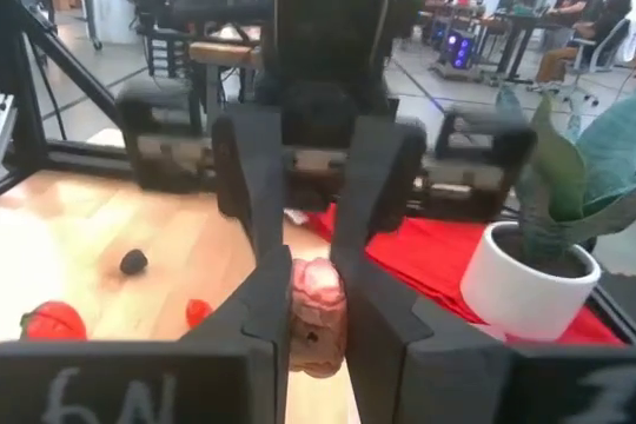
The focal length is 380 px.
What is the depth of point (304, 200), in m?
0.202
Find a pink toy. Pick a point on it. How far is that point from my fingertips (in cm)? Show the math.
Where the fingertips would meet: at (310, 275), depth ≈ 10.9 cm
Pink toy: at (319, 311), depth ≈ 9.0 cm
Ahead = object depth - fingertip depth = 9.0 - 10.9 = -1.9 cm
Right of the fingertips ≈ 0.1 cm
Down from the fingertips ≈ 0.5 cm
Distance = √(ahead² + right² + down²) = √((-1.9)² + 0.1² + 0.5²) = 2.0 cm
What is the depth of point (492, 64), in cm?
453.9
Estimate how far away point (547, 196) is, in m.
0.320
